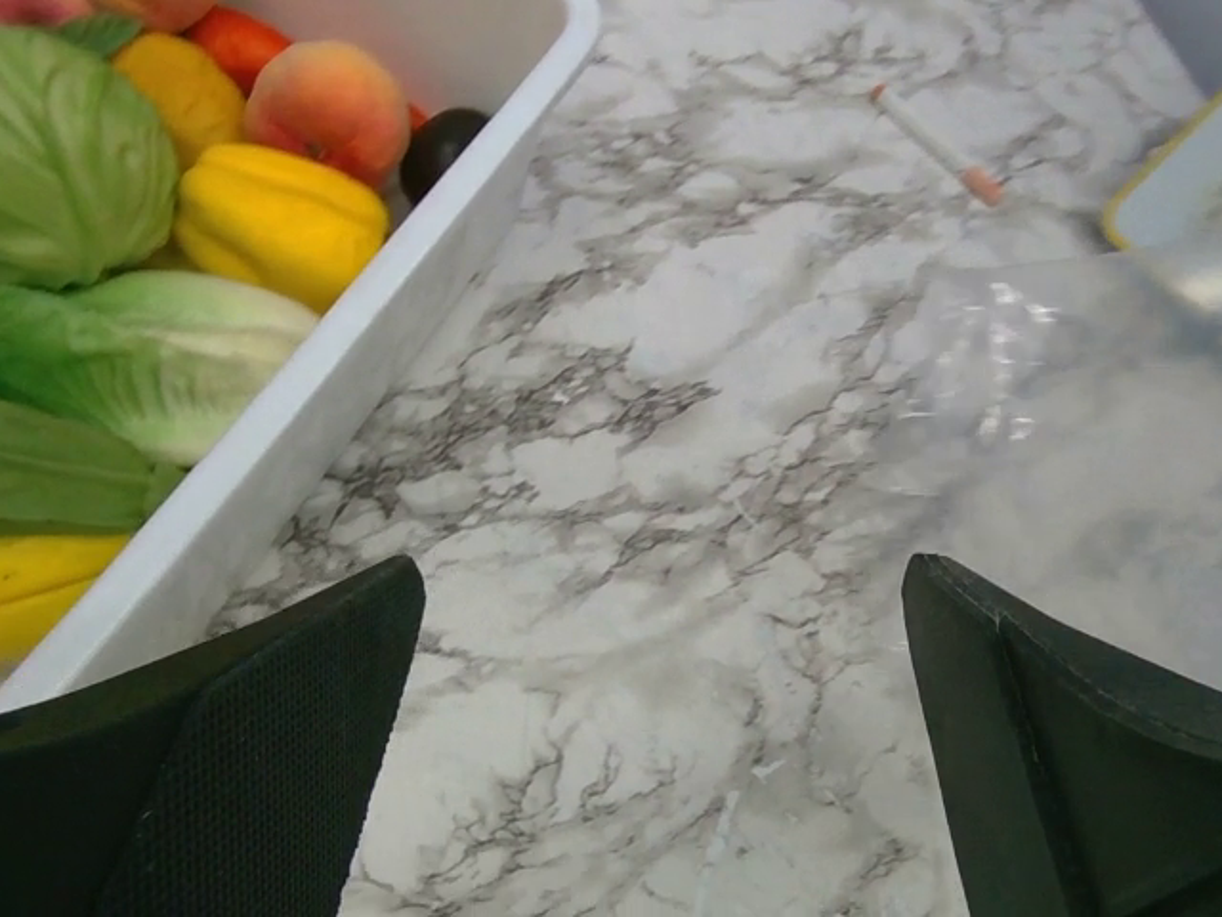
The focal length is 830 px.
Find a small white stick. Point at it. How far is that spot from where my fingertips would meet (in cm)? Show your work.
Where the fingertips would meet: at (661, 572), depth ≈ 14.9 cm
Small white stick: at (972, 176), depth ≈ 60.1 cm
Forward = object depth - fingertip depth = 60.1 - 14.9 = 45.2 cm
Right of the fingertips ≈ 20.4 cm
Down from the fingertips ≈ -23.2 cm
Distance = √(forward² + right² + down²) = √(45.2² + 20.4² + (-23.2)²) = 54.7 cm
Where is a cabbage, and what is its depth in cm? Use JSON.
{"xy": [29, 144], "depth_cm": 30.0}
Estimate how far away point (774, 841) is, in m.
0.403
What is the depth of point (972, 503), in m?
0.504
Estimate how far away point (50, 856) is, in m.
0.063
